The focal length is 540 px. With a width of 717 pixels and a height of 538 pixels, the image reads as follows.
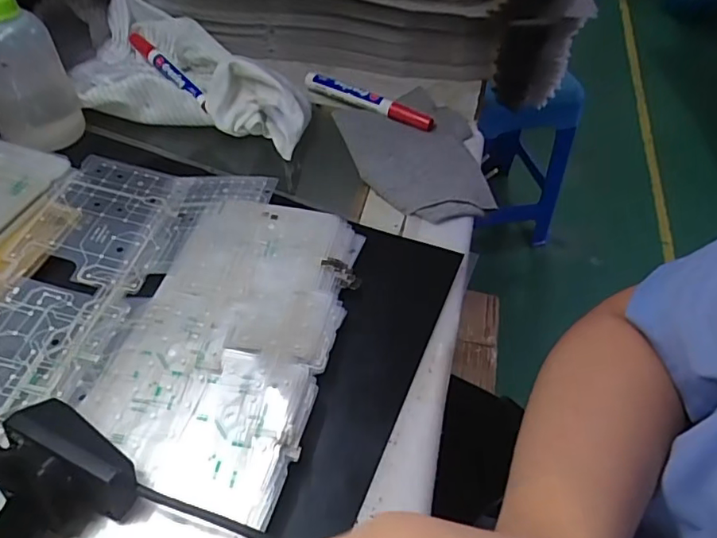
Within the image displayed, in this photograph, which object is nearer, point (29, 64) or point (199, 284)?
point (199, 284)

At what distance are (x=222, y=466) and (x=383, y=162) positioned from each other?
0.30m

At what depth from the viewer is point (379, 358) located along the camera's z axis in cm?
35.9

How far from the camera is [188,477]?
0.28 metres

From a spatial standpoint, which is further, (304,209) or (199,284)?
(304,209)

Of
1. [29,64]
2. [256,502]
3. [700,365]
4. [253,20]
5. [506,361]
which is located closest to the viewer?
[256,502]

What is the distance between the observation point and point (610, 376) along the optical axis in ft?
1.07

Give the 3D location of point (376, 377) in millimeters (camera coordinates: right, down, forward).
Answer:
(11, 70, 350)

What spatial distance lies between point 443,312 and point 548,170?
1.36m

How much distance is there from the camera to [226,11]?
0.59 metres

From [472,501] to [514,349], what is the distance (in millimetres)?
838

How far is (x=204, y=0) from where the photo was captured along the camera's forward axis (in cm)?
58.2

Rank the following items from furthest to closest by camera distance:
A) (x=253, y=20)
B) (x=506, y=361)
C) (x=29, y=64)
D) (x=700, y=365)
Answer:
(x=506, y=361) → (x=253, y=20) → (x=29, y=64) → (x=700, y=365)

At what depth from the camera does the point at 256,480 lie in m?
0.28

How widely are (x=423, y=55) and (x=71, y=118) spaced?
14.34 inches

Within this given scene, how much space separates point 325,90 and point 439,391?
1.150 ft

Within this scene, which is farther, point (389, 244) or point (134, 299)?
point (389, 244)

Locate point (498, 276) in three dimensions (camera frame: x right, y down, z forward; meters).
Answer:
(0.412, 0.024, 1.607)

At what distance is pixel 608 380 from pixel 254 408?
208mm

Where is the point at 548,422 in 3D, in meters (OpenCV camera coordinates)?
(0.106, 0.086, 0.304)

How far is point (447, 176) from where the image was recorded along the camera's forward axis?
1.609 ft

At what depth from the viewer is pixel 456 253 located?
0.42 metres

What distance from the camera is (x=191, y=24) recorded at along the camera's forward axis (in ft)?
1.80
